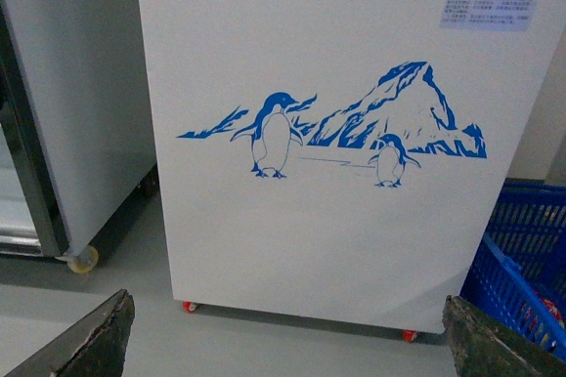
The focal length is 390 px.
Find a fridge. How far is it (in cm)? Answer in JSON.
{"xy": [338, 126], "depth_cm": 51.3}
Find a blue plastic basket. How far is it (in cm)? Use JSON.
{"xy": [503, 273], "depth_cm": 60.2}
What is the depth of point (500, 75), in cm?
45.5
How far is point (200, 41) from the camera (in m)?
0.487
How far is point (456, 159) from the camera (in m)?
0.511
